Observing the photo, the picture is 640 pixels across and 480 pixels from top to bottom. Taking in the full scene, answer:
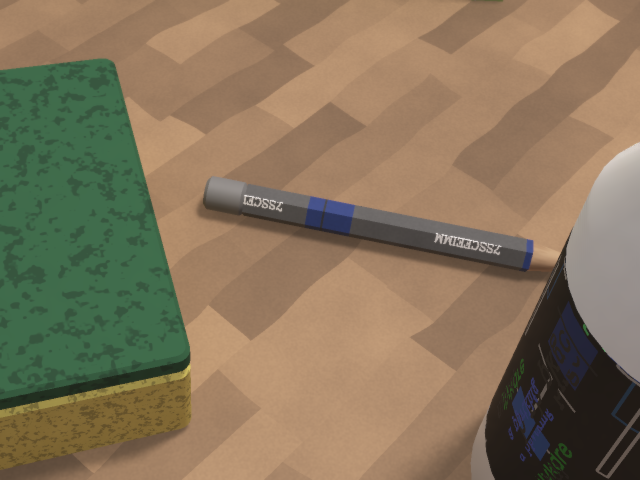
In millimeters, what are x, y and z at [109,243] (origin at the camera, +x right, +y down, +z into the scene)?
(-49, 1, 214)

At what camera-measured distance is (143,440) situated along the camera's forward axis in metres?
0.217

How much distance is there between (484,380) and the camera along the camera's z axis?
238 mm

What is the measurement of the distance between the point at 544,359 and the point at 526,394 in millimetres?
13

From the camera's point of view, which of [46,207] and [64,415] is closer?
[64,415]

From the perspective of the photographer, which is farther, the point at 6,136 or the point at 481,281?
the point at 481,281

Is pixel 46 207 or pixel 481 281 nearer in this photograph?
pixel 46 207

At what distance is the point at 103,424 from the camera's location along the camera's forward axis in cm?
20.6

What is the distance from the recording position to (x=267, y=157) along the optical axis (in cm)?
28.3

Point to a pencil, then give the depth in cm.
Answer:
[377, 225], 25.8 cm

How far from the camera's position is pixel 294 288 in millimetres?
251

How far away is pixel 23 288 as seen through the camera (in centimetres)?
20.3

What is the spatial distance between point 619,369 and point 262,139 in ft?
0.529

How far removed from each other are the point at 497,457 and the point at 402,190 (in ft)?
0.335

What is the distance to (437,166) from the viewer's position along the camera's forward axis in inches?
11.32

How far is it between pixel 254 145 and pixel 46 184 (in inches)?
3.11

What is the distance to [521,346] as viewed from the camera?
0.189m

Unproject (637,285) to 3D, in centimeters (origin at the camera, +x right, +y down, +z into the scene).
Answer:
(4.9, 0.7, 14.3)
